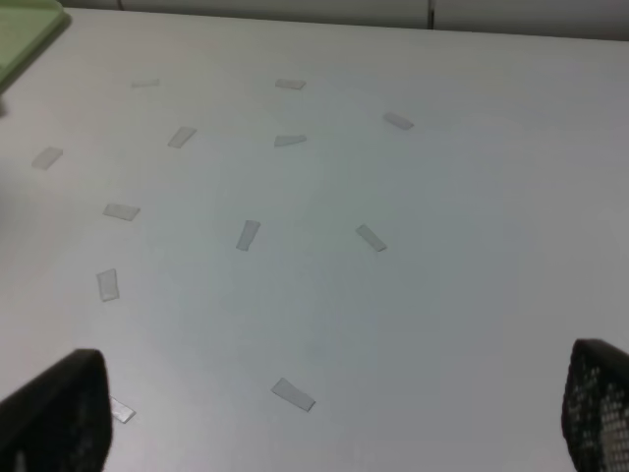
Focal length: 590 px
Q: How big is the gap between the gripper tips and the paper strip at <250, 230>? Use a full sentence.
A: The gap from the gripper tips to the paper strip at <250, 230> is around 37.6 centimeters.
